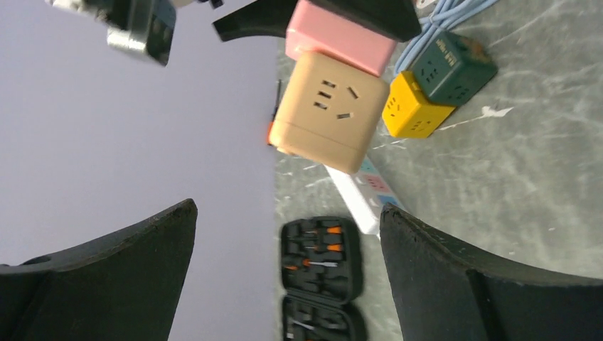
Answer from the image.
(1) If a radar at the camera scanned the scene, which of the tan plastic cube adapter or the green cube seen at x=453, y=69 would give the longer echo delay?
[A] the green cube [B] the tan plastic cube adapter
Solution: A
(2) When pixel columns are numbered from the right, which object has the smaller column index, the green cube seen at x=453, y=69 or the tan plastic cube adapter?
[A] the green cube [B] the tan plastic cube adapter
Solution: A
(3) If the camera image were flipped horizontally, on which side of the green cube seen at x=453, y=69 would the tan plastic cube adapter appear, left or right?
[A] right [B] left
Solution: A
